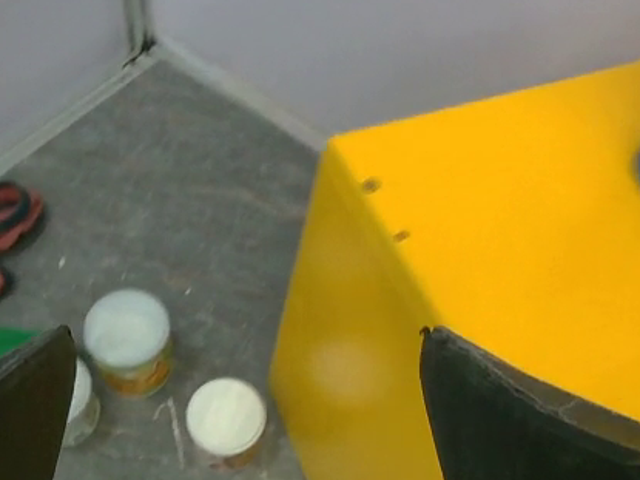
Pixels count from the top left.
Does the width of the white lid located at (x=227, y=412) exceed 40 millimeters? yes
